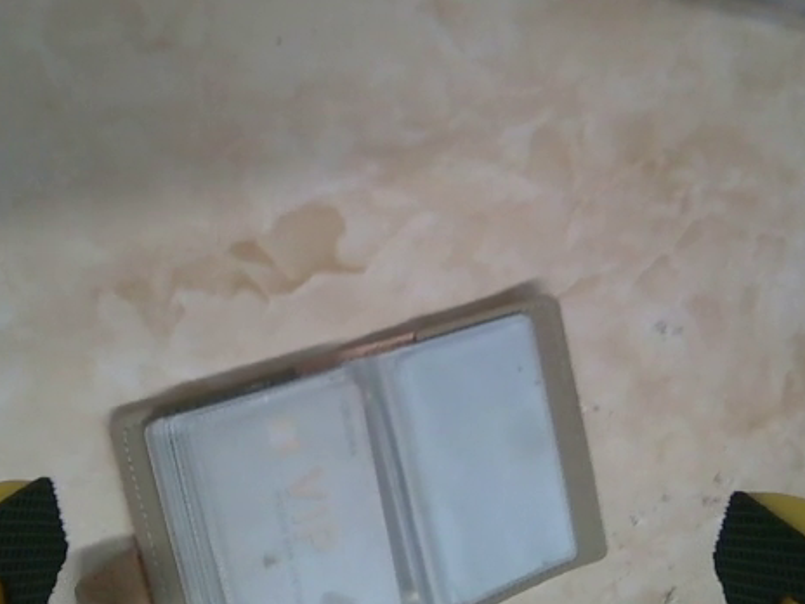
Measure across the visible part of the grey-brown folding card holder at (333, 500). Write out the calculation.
Actual size: about 17.6 cm
Edge pixels: (79, 583), (584, 436)
Size in the image = sqrt((584 - 79)^2 + (583 - 436)^2) = 526 px
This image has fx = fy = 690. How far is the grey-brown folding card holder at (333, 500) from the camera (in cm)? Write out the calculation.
Depth = focal length * actual size / size in the image = 690 * 17.6 / 526 = 23.1 cm
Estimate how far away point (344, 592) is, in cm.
21.9
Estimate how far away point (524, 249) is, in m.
0.26
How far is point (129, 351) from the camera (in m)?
0.21
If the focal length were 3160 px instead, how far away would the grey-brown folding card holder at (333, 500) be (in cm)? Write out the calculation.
Depth = focal length * actual size / size in the image = 3160 * 17.6 / 526 = 105.7 cm
